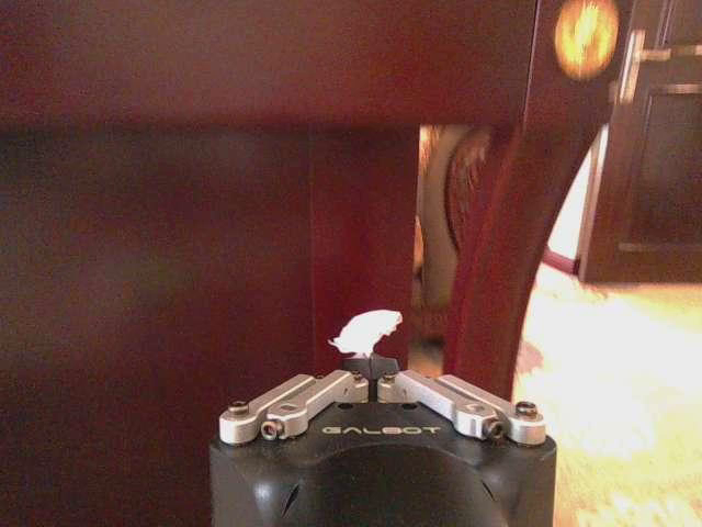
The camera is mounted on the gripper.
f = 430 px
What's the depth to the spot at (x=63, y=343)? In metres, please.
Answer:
0.640
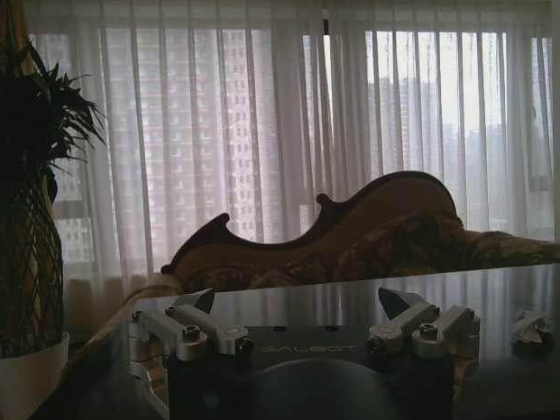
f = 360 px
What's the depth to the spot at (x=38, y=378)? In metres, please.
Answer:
1.573
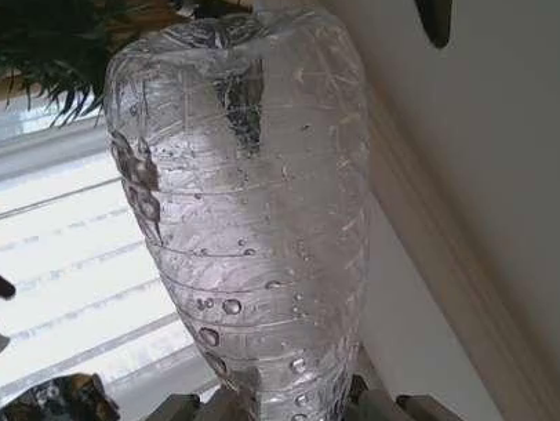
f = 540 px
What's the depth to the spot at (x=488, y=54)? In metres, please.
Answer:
1.885
